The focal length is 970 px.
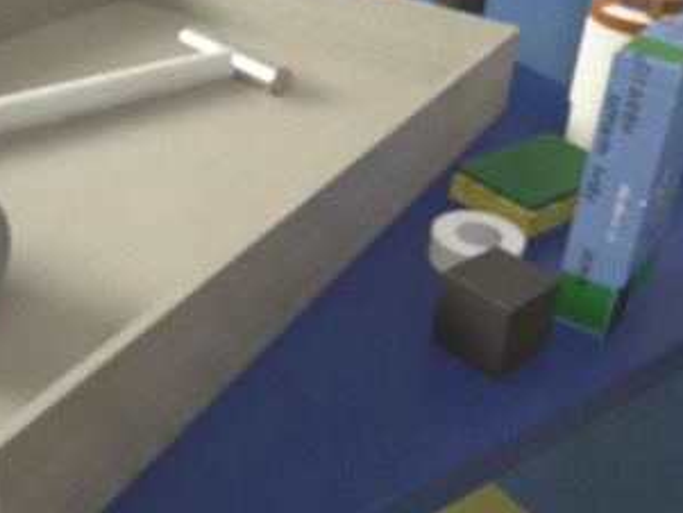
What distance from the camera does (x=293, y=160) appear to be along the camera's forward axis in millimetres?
721

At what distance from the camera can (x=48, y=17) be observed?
897 millimetres

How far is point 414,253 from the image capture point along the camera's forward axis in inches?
24.81

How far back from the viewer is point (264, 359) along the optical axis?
524mm

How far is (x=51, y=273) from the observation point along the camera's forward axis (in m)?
0.571

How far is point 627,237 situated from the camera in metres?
0.528

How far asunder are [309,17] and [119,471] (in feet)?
1.853

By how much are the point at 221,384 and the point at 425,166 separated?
0.861 ft

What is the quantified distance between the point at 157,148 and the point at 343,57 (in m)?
0.253

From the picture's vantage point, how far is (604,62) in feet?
2.295

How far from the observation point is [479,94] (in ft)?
2.518

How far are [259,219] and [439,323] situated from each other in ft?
0.528

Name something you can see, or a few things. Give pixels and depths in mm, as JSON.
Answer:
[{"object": "box", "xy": [634, 171], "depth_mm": 510}, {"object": "hammer", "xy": [89, 96], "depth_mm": 734}]

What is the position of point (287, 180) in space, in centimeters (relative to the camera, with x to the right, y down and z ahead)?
(-3.7, -5.3, 69.3)

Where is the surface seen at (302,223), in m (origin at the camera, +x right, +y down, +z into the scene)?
(-0.020, -0.018, 0.527)
